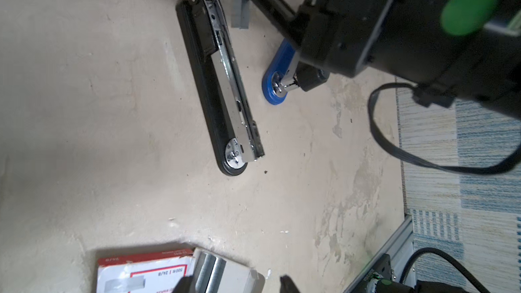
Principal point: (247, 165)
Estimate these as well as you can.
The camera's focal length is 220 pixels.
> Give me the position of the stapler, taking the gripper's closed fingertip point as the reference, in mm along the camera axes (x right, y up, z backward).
(-10, 116, -102)
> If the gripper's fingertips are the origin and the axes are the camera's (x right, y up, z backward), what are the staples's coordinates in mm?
(-22, -50, -110)
